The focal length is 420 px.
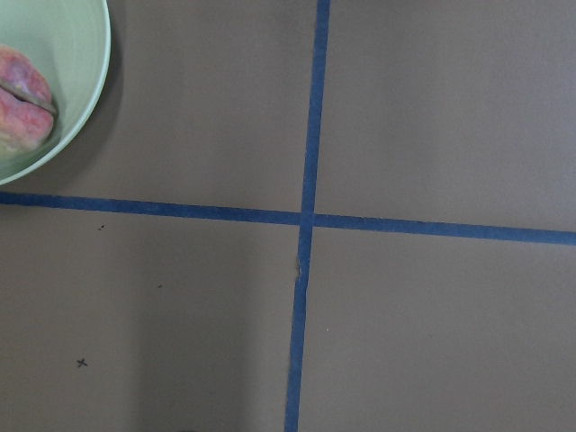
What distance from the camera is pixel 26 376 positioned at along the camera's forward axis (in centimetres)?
32.5

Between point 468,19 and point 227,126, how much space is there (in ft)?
0.675

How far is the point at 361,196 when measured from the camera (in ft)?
1.059

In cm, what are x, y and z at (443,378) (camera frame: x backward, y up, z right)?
(-31.9, -12.6, 11.8)

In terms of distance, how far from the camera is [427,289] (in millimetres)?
321

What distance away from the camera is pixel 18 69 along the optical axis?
0.279m

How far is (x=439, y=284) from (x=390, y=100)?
148mm

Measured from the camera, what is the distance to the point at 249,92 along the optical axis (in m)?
0.326

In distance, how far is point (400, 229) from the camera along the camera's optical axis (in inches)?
12.67

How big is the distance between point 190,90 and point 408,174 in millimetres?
182

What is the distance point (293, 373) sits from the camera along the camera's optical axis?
0.321 meters

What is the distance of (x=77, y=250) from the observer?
0.325 m

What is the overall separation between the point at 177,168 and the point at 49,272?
0.129m

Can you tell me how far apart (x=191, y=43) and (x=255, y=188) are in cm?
12.5

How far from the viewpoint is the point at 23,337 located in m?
0.325

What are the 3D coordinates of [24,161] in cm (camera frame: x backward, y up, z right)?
(-30.4, 3.9, -19.4)

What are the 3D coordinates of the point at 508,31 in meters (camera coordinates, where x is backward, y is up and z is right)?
(-0.323, 0.142, 0.171)

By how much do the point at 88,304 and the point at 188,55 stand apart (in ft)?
0.690
